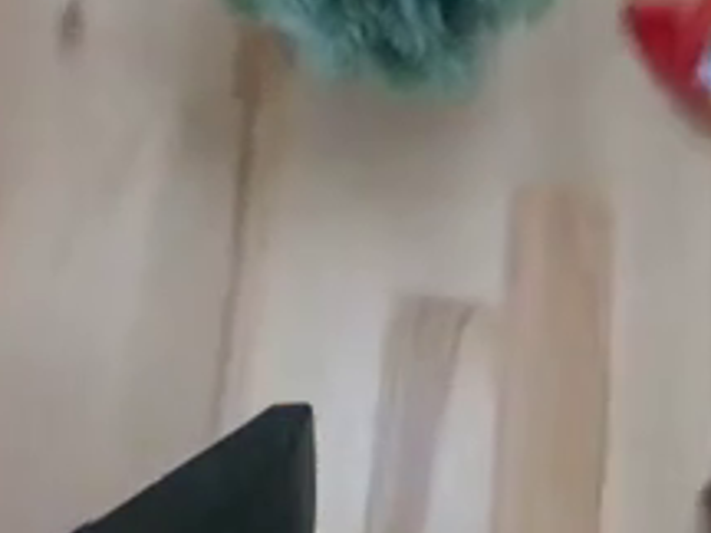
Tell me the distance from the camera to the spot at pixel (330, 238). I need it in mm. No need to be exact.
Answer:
Approximately 397 millimeters.
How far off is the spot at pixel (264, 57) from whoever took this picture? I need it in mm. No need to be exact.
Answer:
Its depth is about 414 millimeters.
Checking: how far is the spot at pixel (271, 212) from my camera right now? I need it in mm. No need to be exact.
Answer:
397 millimeters.
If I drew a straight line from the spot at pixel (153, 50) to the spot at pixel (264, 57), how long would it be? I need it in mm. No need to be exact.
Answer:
It comes to 42 millimeters.
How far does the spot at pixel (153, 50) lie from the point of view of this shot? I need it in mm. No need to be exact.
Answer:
I'd say 408 millimeters.
